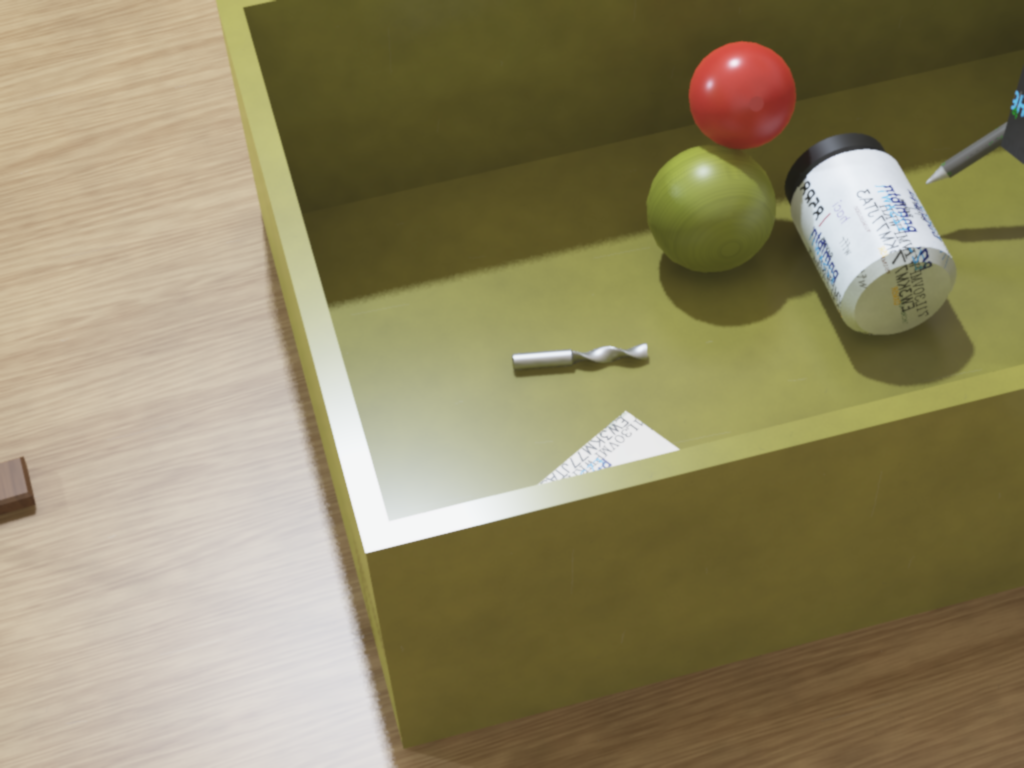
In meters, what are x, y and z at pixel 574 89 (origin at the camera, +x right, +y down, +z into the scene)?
(0.038, -0.181, 1.251)

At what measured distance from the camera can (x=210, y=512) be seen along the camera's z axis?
1.126 m

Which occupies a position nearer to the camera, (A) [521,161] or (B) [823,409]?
(B) [823,409]

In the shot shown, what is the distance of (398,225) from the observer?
4.124ft

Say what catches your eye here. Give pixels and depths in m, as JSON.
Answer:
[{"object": "jar", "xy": [868, 235], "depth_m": 1.137}]

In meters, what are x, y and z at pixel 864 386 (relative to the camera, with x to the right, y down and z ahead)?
(0.200, 0.001, 1.153)

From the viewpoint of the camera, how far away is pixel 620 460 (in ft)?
3.589

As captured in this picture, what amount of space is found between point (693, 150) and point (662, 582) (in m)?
0.314

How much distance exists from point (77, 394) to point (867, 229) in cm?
46.4

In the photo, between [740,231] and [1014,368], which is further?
[740,231]

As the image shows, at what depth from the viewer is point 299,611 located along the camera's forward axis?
3.543ft

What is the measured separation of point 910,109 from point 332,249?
379 millimetres

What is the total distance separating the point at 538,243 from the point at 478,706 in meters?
0.337

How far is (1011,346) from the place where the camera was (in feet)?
3.825

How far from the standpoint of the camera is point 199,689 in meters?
1.052

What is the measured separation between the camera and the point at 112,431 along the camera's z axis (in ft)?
3.830

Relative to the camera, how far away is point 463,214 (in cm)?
126.0

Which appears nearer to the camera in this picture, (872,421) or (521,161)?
(872,421)
